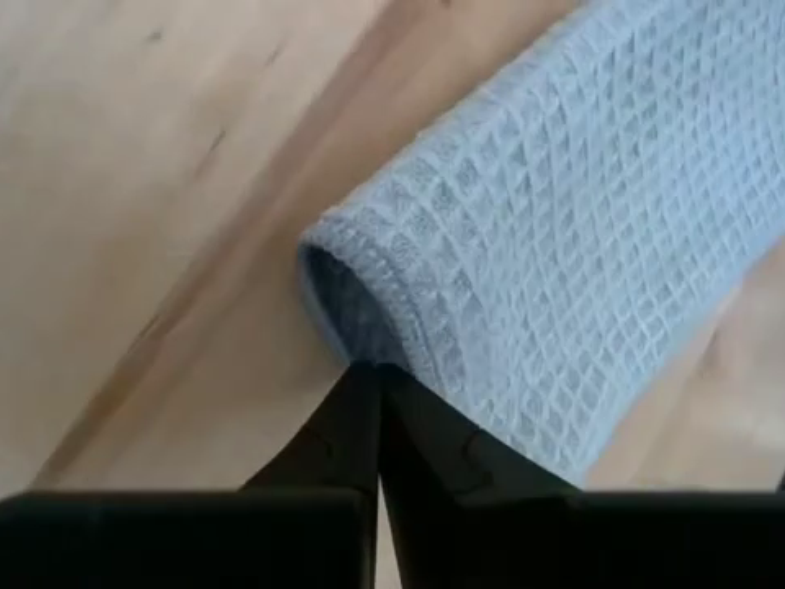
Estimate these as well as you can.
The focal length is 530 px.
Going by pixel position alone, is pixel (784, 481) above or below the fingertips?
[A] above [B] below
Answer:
B
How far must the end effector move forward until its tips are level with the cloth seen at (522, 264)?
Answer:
1 inch
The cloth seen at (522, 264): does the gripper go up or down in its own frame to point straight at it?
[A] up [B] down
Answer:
A
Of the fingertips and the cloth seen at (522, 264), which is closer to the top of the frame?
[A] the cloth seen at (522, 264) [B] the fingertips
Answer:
A
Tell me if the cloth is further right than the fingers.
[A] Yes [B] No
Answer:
A
